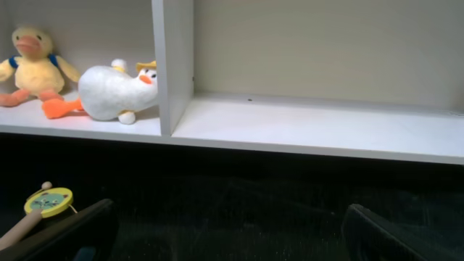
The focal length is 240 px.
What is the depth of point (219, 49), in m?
0.44
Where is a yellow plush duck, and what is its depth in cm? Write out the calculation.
Pixel: (39, 79)
Edge pixels: (39, 30), (39, 98)
Size in the image = 98 - 30 = 68 px
Real size: about 11.1 cm
Distance = focal length * real size / size in the image = 240 * 11.1 / 68 = 39.2 cm
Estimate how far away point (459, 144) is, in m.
0.34
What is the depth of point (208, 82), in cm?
47.4
